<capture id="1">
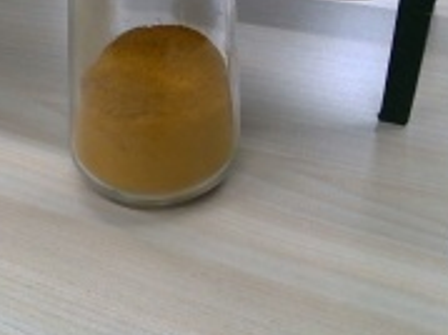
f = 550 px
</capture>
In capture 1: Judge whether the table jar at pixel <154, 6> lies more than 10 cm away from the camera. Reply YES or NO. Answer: YES.
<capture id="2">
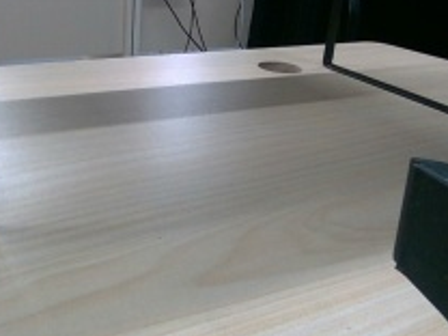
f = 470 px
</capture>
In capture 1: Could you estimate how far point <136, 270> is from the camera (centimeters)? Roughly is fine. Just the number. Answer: 21
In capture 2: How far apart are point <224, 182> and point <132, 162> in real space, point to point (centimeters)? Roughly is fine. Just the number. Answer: 7
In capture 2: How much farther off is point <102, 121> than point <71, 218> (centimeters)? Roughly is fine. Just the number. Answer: 14
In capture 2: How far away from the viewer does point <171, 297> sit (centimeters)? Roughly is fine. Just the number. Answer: 23
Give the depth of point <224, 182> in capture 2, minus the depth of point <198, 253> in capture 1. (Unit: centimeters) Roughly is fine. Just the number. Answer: 13
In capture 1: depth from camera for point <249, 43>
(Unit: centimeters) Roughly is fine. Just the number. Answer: 39
